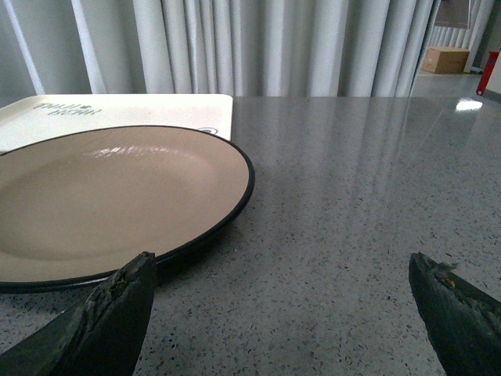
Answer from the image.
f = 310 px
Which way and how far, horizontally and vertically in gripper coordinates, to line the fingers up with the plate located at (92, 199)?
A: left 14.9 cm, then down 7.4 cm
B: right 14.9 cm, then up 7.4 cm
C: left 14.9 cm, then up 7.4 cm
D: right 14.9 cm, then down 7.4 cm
A

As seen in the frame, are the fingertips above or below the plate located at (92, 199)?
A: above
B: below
B

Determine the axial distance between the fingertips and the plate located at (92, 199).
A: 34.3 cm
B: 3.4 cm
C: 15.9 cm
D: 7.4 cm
C

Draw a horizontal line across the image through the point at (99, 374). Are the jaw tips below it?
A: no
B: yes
A

